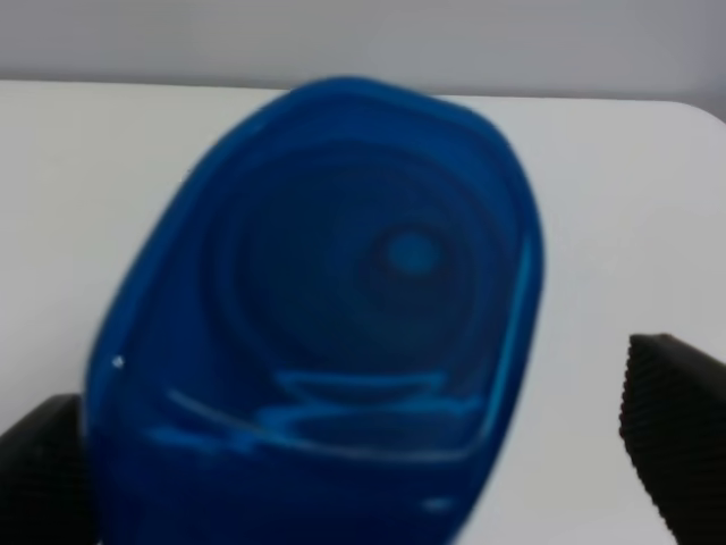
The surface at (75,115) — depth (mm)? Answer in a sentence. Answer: It's about 237 mm away.
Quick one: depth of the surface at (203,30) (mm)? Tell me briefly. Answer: Approximately 237 mm.
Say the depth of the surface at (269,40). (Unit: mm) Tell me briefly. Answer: Roughly 244 mm.
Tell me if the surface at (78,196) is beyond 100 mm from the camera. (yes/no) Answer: yes
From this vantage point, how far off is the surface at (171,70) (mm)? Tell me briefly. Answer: Roughly 251 mm.
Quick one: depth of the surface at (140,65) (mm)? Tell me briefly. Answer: Somewhere near 247 mm.
